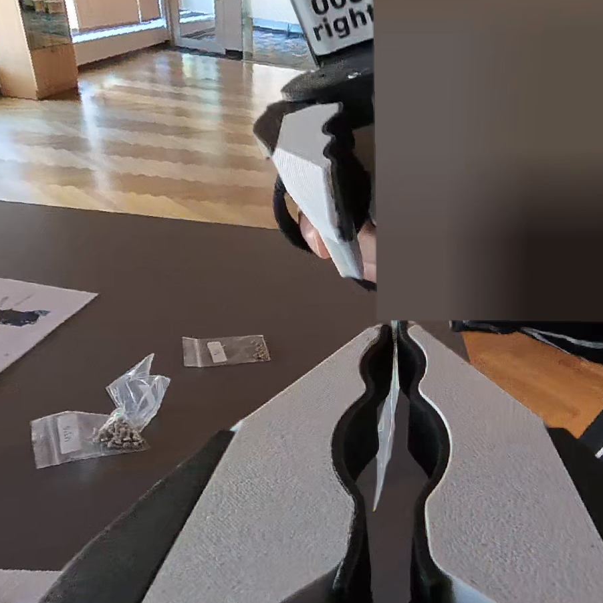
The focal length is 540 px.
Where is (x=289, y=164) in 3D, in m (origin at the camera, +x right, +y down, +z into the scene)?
(-0.002, -0.045, 0.196)

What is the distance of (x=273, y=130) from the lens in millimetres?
228

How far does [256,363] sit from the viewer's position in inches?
16.98

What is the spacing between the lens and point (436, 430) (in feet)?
0.30

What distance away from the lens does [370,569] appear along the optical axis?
255 mm

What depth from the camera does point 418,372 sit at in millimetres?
112

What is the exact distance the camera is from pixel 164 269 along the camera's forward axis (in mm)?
570

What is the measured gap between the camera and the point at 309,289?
0.55m

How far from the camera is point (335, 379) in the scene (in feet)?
0.36

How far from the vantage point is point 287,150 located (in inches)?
7.94
